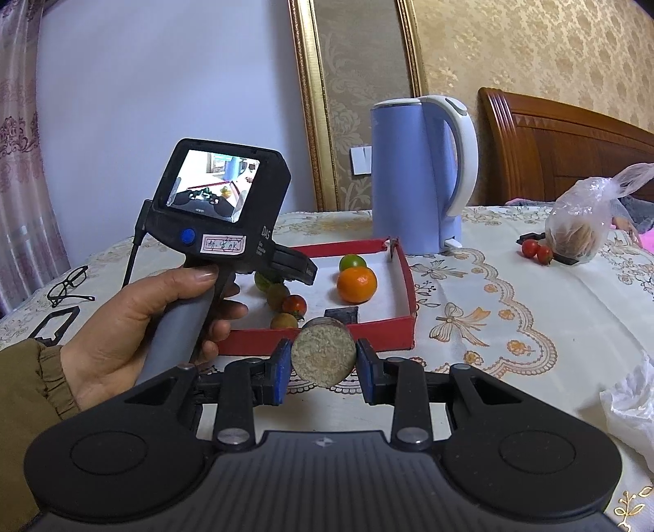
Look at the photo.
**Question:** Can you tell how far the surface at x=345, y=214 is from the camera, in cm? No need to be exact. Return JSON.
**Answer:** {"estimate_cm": 70}

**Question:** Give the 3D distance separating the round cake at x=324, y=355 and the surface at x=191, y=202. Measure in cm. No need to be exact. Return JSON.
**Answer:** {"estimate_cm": 13}

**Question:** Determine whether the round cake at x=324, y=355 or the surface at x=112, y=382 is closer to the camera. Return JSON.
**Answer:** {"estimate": "round cake at x=324, y=355"}

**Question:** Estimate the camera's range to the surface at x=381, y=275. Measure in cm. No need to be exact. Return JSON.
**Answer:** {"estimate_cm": 38}

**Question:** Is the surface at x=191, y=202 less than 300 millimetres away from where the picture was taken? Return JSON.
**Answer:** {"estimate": true}

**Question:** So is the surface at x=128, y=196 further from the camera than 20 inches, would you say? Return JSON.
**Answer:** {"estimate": true}

